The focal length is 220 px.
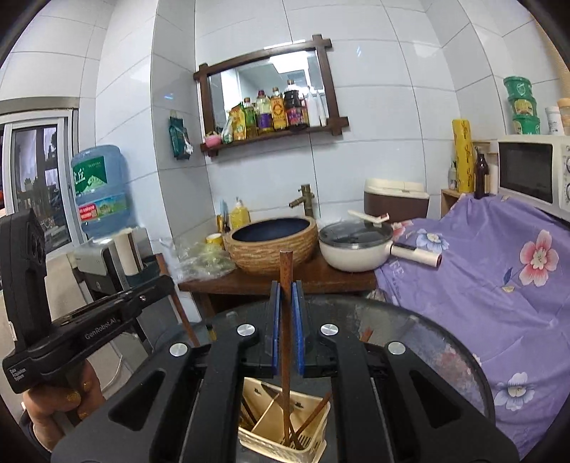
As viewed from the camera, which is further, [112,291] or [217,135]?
[217,135]

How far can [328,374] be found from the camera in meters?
0.067

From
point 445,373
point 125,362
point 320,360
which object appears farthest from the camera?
point 125,362

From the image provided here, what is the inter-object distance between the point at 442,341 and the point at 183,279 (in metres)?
0.934

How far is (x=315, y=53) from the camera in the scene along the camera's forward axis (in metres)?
0.858

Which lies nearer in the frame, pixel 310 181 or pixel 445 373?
pixel 445 373

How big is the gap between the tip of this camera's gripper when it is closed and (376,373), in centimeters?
7.5

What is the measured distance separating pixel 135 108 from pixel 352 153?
3.458ft

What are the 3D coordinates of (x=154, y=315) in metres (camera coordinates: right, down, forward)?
(-0.620, 0.404, 0.853)

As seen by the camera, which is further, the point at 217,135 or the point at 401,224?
the point at 217,135

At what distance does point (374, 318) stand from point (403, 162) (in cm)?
81.4

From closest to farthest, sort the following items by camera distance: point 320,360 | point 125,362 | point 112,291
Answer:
point 320,360, point 112,291, point 125,362

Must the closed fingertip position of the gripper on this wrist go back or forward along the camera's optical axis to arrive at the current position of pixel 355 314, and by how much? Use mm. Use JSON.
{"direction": "forward", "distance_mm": 404}

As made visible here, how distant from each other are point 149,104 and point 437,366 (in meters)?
1.257

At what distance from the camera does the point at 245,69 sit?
946 millimetres

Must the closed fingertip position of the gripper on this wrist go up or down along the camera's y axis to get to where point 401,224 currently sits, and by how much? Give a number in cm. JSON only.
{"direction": "up", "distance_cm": 5.7}

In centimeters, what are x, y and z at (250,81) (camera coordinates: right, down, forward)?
(-18.1, -79.4, 97.0)

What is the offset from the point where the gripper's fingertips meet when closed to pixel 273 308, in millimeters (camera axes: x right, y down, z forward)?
(-7, 1, -30)

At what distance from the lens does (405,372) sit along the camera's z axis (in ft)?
0.177

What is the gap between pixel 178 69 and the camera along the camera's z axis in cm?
82.3

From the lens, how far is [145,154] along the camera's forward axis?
0.760 m

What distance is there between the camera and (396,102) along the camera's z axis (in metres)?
0.862

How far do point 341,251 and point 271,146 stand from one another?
0.661 metres

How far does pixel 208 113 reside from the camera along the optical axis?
1031 mm

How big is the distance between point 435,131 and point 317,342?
123.3 cm

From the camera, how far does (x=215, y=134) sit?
39.37 inches

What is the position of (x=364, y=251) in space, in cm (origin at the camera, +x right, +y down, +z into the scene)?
(25.5, 6.9, 66.5)
